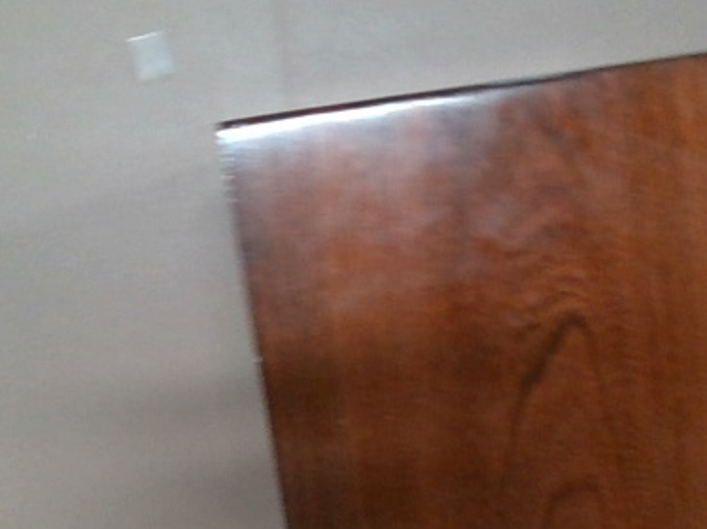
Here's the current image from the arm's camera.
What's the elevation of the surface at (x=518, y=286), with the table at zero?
about 21.0 centimeters
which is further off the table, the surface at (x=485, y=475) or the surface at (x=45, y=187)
the surface at (x=485, y=475)
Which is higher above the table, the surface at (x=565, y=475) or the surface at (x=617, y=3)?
the surface at (x=565, y=475)
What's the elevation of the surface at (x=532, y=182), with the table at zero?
about 20.9 centimeters
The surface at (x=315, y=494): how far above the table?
about 20.9 centimeters
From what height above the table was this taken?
about 56.3 centimeters
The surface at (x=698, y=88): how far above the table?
about 20.9 centimeters
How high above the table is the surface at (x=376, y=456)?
about 20.9 centimeters
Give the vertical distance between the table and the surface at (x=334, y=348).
about 21.0 centimeters
